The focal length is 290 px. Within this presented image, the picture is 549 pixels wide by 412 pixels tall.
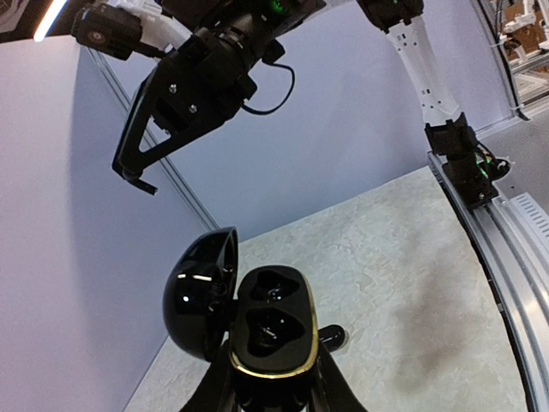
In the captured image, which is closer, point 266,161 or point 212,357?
point 212,357

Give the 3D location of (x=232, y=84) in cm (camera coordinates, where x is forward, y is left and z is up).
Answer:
(19.7, 2.8, 8.4)

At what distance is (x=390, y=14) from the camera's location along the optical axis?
38.3 cm

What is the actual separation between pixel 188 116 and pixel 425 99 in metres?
0.42

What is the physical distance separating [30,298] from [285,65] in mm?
806

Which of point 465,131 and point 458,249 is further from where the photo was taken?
point 465,131

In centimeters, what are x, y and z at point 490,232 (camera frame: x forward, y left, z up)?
(37.8, -35.0, -4.8)

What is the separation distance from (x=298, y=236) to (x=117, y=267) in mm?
476

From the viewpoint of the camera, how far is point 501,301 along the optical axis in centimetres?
27.6

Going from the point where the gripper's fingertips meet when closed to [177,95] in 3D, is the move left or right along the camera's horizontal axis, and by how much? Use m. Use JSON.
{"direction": "left", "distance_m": 0.067}

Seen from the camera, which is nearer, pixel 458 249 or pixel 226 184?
pixel 458 249

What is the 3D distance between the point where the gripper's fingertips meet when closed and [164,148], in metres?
0.15

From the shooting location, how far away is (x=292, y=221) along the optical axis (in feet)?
3.04

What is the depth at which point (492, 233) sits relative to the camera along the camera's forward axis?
371mm

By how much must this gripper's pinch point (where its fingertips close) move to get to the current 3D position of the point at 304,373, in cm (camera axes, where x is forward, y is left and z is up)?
(-3.0, -0.7, 1.1)

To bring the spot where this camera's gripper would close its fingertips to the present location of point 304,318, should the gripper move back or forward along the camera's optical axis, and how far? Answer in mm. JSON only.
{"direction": "back", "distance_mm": 17}

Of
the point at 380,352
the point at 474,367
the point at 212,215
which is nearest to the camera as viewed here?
the point at 474,367

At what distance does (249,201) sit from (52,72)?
75.2 centimetres

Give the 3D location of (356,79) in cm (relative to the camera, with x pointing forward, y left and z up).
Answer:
(66.6, -21.0, 30.6)

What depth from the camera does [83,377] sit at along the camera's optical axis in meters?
0.46

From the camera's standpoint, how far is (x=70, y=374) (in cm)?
43.5

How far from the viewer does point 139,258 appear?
72.1 cm

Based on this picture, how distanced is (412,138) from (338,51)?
29.5 cm

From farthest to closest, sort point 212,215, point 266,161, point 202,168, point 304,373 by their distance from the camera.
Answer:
point 212,215 → point 202,168 → point 266,161 → point 304,373

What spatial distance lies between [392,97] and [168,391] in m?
0.84

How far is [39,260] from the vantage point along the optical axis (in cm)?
48.5

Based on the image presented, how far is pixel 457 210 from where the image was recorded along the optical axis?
491 millimetres
